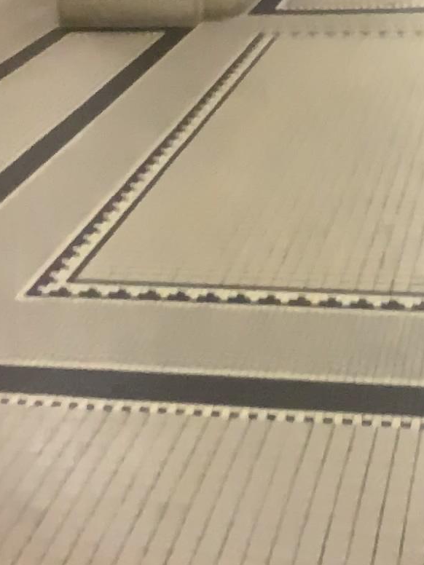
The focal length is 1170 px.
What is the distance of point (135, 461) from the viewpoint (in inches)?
91.8

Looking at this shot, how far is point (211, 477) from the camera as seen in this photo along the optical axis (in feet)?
7.40

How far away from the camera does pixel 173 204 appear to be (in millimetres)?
3487

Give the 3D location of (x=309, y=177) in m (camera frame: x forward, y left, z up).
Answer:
(3.59, -0.30, 0.32)

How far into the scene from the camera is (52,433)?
8.04 feet

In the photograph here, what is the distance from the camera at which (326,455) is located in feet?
7.49

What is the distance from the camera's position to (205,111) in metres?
4.24

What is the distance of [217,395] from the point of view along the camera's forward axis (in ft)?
8.27

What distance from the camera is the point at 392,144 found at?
379 centimetres

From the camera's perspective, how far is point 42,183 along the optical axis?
3751mm
